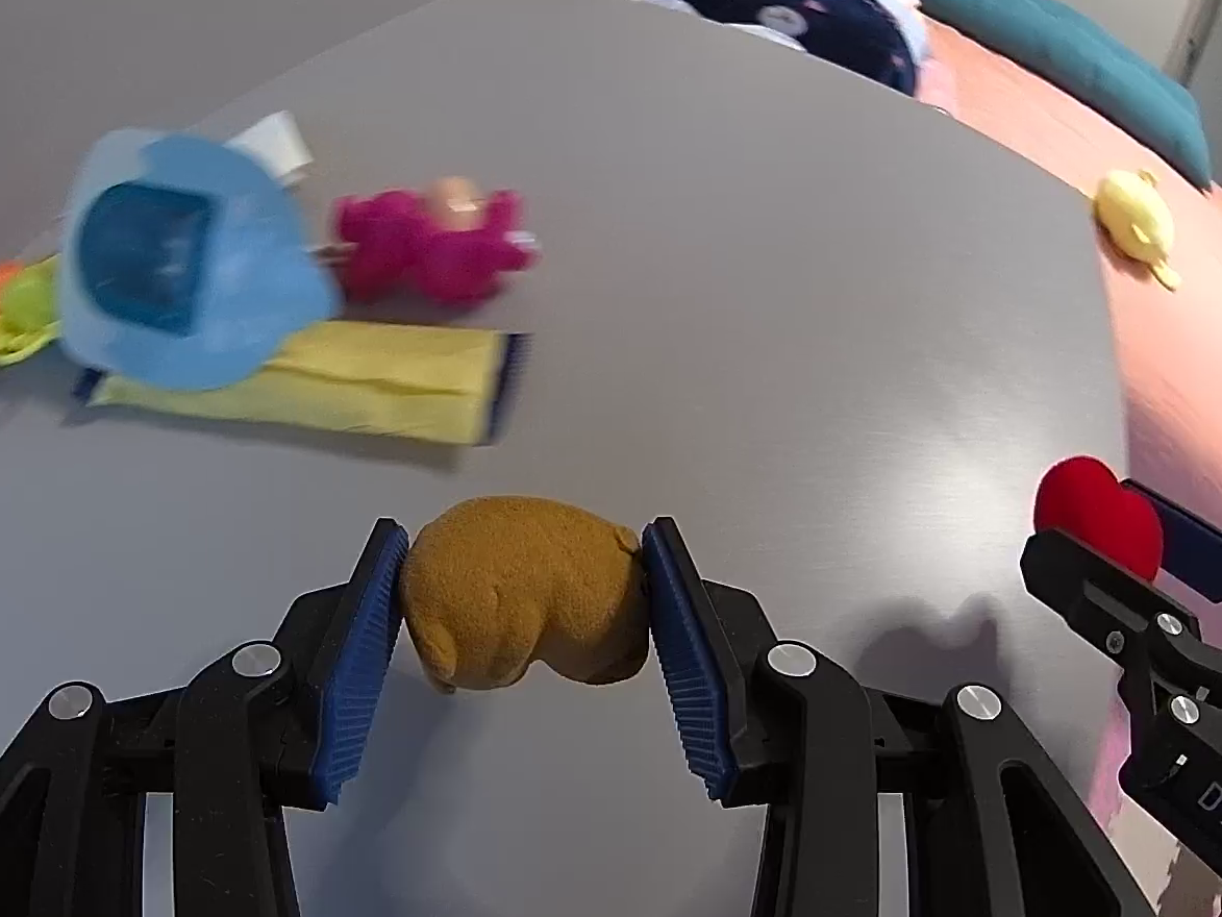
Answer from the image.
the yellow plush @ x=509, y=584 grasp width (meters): 0.04
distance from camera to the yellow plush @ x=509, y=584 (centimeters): 10
